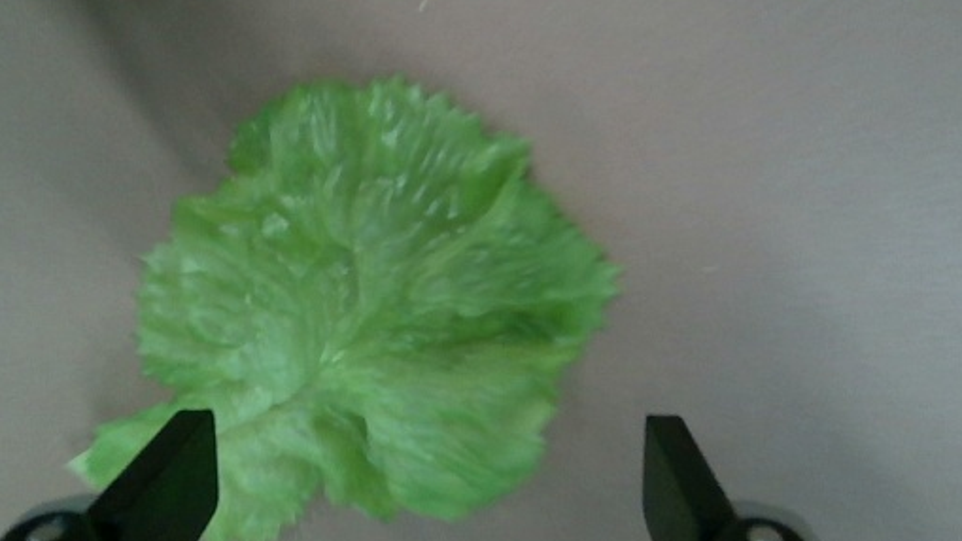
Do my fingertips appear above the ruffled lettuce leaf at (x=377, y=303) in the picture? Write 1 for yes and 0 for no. 0
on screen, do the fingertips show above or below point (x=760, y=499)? above
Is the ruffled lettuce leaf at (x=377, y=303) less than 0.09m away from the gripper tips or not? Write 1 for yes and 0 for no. 1
